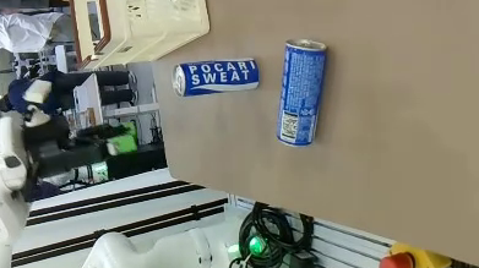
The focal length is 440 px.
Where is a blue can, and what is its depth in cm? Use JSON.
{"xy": [305, 55], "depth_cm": 50.1}
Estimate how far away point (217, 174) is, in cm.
92.1
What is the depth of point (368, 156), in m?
0.493
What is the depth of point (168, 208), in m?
1.798
